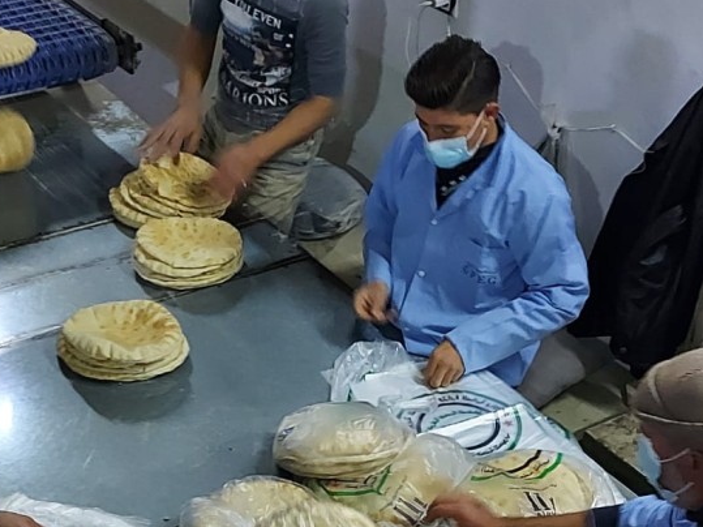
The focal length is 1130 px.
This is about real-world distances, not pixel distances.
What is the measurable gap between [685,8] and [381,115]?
5.43 feet

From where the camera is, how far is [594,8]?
3971 mm

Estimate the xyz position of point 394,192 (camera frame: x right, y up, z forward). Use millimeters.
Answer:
(118, 197, 3165)

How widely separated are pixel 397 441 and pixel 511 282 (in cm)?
75

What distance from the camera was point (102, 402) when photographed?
272 cm

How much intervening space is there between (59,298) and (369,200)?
3.03 feet

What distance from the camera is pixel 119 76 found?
246 inches

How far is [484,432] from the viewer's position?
266 centimetres

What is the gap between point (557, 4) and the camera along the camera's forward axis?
4085mm

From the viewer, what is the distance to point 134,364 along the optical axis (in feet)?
9.07

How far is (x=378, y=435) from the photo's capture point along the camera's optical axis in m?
2.44

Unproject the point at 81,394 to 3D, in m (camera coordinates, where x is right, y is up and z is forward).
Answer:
(-0.66, -0.32, 2.73)

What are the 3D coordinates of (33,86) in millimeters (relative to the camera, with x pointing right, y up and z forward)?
(-1041, 579, 3649)

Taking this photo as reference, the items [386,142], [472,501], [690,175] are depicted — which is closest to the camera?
[472,501]

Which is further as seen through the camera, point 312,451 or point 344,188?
point 344,188

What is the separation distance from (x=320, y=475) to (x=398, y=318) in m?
0.75

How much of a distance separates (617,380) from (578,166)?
79cm

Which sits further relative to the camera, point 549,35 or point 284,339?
point 549,35

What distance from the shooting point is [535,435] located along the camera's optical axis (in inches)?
105

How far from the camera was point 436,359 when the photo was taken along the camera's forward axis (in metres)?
2.81

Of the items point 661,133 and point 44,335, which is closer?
point 44,335

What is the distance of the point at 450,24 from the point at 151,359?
7.53ft

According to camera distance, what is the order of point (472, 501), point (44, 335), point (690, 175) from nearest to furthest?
point (472, 501), point (44, 335), point (690, 175)
